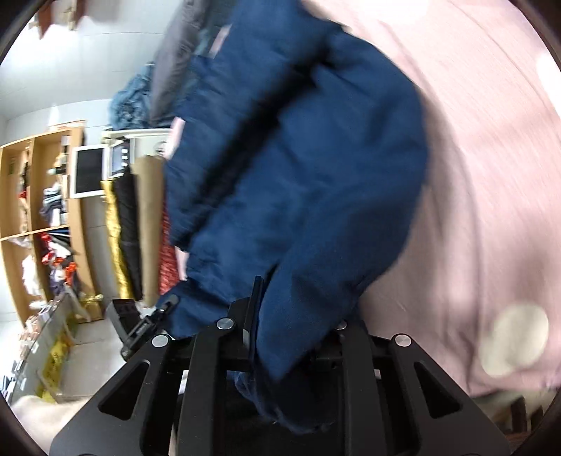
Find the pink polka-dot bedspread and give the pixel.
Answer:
(491,175)

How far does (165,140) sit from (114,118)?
770 millimetres

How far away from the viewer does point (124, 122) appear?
4.229 feet

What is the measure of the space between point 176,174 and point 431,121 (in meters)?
0.370

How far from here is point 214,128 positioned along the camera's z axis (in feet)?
0.789

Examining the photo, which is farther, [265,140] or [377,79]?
[265,140]

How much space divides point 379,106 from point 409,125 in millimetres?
25

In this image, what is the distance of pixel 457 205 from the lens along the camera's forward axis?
0.117 meters

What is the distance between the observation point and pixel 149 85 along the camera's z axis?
49.71 inches

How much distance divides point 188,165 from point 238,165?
0.329 ft

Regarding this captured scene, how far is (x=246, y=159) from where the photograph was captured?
256 millimetres

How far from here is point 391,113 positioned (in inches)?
4.37

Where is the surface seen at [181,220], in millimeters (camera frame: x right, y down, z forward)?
(-189, -16, 384)

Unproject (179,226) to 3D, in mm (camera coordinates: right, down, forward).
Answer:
(-198, -5, 397)

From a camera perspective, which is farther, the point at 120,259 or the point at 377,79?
the point at 120,259

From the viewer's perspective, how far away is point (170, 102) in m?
1.151

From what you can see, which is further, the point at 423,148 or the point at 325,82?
the point at 325,82

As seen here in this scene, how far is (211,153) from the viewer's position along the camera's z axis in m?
0.256
